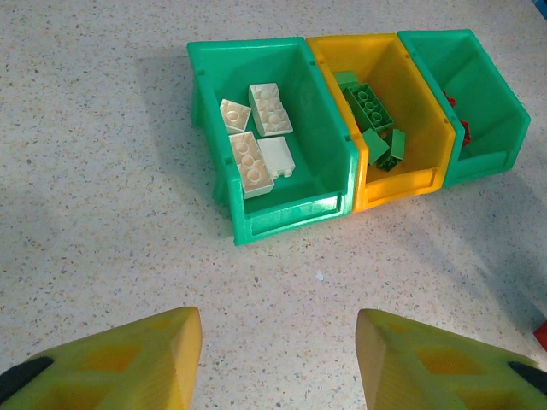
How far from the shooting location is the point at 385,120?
1.266ft

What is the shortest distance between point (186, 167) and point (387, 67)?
26.0 centimetres

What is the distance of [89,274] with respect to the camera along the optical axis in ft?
0.90

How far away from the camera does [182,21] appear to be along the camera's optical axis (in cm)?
41.0

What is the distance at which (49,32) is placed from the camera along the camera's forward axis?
1.169 feet

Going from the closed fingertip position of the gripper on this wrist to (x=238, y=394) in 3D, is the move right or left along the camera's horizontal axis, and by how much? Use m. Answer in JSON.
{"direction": "left", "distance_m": 0.030}

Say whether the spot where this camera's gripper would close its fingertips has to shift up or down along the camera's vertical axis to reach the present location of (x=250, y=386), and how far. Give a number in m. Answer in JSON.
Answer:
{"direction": "down", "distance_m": 0.116}

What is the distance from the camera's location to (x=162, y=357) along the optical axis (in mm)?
65

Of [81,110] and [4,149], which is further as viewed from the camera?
[81,110]

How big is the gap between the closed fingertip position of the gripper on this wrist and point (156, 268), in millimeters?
224

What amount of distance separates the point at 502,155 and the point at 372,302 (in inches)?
9.63

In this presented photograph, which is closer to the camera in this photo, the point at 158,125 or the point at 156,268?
the point at 156,268

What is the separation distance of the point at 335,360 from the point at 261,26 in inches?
16.22

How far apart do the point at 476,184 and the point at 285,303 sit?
0.995ft

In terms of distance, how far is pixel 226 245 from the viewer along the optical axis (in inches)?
12.38

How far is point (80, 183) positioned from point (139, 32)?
0.20m

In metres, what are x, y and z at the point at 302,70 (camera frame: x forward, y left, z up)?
(0.335, -0.030, 0.136)

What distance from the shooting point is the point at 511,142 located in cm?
39.5

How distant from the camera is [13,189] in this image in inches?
11.27

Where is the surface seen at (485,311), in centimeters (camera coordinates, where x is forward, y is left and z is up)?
(35.7, -23.0, -11.6)

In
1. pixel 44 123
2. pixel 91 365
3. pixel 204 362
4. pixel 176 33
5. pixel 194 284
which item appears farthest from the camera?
pixel 176 33

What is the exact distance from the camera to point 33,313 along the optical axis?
0.838ft

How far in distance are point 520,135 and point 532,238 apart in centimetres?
13.3

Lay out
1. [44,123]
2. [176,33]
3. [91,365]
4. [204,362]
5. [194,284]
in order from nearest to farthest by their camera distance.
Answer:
[91,365] < [204,362] < [194,284] < [44,123] < [176,33]

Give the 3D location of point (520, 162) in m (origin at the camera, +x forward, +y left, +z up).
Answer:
(0.465, -0.348, 0.059)

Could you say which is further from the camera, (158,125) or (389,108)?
(389,108)

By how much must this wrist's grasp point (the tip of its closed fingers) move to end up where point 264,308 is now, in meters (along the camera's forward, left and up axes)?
(0.207, 0.009, -0.060)
